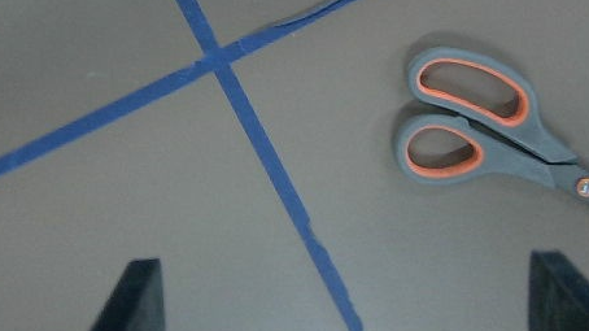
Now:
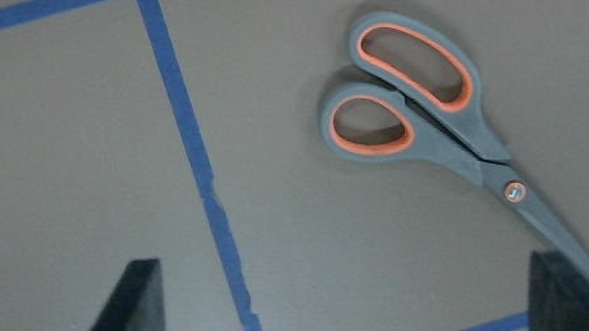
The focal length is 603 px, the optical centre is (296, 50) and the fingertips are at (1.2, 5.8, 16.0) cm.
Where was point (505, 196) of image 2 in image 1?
[578, 193]
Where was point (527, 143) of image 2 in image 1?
out of view
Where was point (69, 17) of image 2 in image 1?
[162, 103]
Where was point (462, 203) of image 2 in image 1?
[540, 205]
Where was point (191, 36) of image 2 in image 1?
[269, 100]
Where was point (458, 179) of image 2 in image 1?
[532, 184]
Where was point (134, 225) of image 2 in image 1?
[248, 273]
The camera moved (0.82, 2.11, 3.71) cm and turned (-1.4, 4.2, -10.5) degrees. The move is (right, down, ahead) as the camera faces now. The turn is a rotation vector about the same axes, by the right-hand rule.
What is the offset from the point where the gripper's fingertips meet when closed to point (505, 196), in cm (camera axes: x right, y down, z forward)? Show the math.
Same point in image 1: (578, 193)
Lens distortion: small
Corrected for the turn = (578, 193) rotated by (1.4, -4.2, 10.5) degrees = (497, 217)
Parallax in y = 217 - 196 = 21 px
Pixels from centre = 217 - 50 = 167 px
Depth = (focal length * move down - pixels from centre * move ahead) / parallax = (603 * 2.11 - 167 * 3.71) / 21 = (1272.33 - 619.57) / 21 = 652.76 / 21 = 31.1 cm
Right of the camera = (x - centre x) * depth / focal length = (505 - 296) * 31.1 / 603 = 10.8 cm
Down from the camera = (y - centre y) * depth / focal length = (196 - 50) * 31.1 / 603 = 7.5 cm
From the fingertips = (right, down, depth) - fingertips = (10.8, 7.5, 31.1) - (1.2, 5.8, 16.0) = (9.6, 1.7, 15.1) cm
Between the fingers? no
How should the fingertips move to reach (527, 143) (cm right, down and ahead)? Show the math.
Same point in image 1: out of view, so can't triangulate
Depth: about 31.3 cm
Right of the camera = (x - centre x) * depth / focal length = (527 - 296) * 31.3 / 603 = 12.0 cm
Down from the camera = (y - centre y) * depth / focal length = (143 - 50) * 31.3 / 603 = 4.8 cm
From the fingertips = (right, down, depth) - fingertips = (12.0, 4.8, 31.3) - (1.2, 5.8, 16.0) = (10.8, -1.0, 15.3) cm
Between the fingers? no
